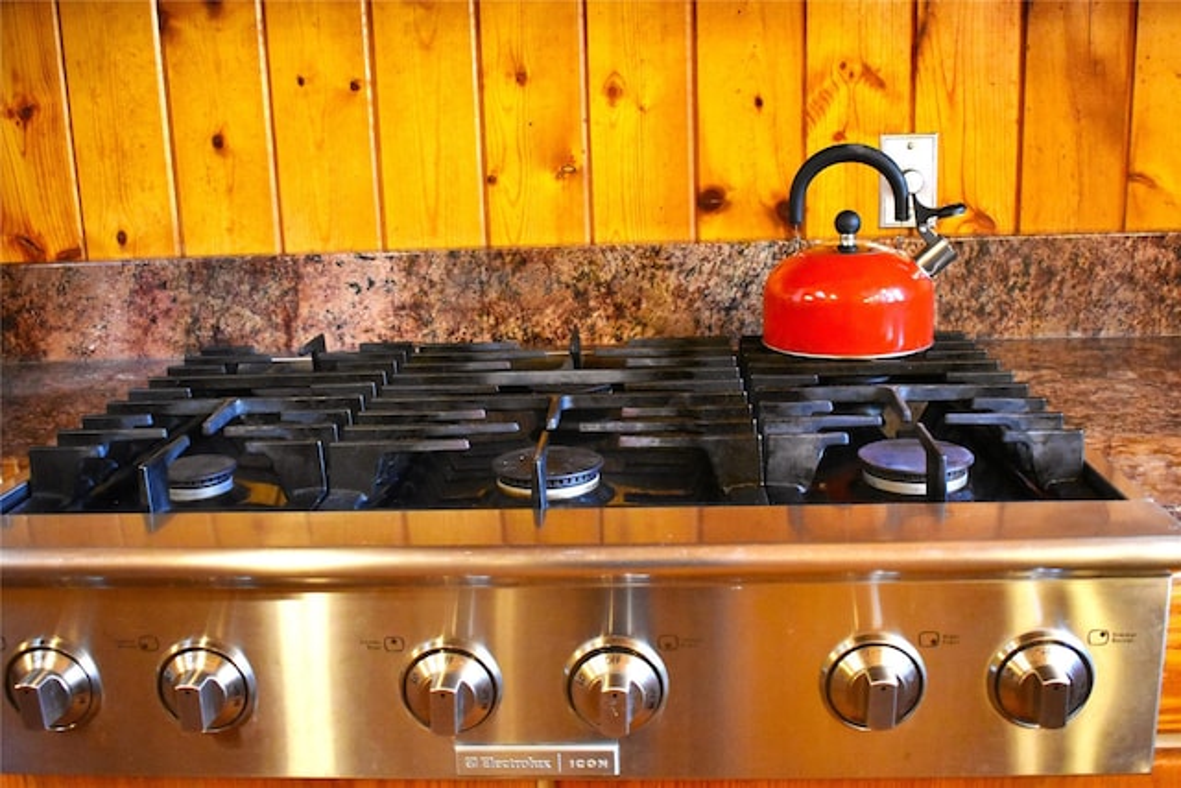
* **the red tea kettle depth value:** 1.68 m
* **the white outlet cover plate depth value:** 1.91 m
* **the silver control knob at (1041,680) depth value:** 1.28 m
* **the burner cap at (910,465) depth value:** 1.42 m
* **the spot at pixel (207,567) depth value:** 1.31 m
* **the kettle spout depth value:** 1.80 m
* **greater camera distance (the spot at pixel (1174,80), the spot at pixel (143,654)):** the spot at pixel (1174,80)
